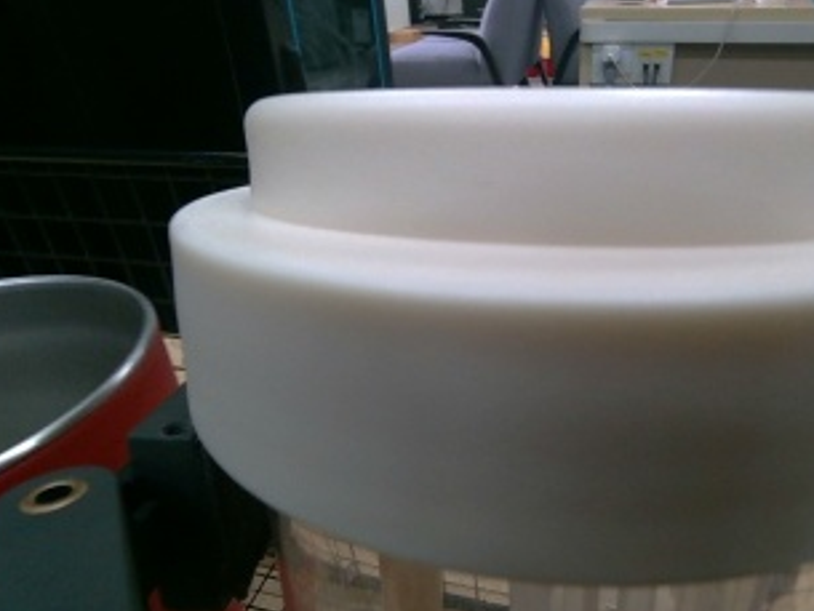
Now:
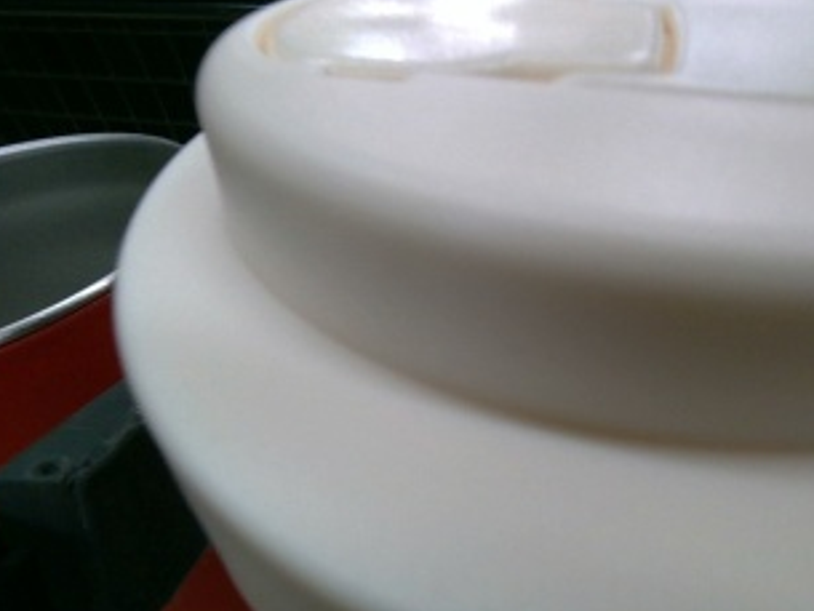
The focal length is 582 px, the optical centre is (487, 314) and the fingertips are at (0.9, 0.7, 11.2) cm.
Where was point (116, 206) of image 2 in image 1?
[85, 348]
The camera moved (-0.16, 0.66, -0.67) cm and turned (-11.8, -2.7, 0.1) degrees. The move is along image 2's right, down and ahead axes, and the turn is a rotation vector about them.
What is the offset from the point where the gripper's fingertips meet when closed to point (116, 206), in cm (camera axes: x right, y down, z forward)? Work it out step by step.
Same point in image 1: (85, 348)
Lens distortion: small
Without the rotation = (85, 348) rotated by (11.8, 2.7, -0.1) degrees = (121, 229)
Parallax in y = 229 − 206 = 23 px
Pixels from centre = 229 − 314 = -85 px
Depth = (focal length × move down − pixels from centre × move ahead) ÷ parallax = (582 × 0.66 − (-85) × (-0.67)) ÷ 23 = (384.12 − 56.95) ÷ 23 = 327.17 ÷ 23 = 14.2 cm
Right of the camera = (x − centre x) × depth ÷ focal length = (116 − 487) × 14.2 ÷ 582 = -9.1 cm
Down from the camera = (y − centre y) × depth ÷ focal length = (206 − 314) × 14.2 ÷ 582 = -2.6 cm
From the fingertips = (right, down, depth) − fingertips = (-9.1, -2.6, 14.2) − (0.9, 0.7, 11.2) = (-10.0, -3.3, 3.0) cm
Would closing now pinch that exact spot? no
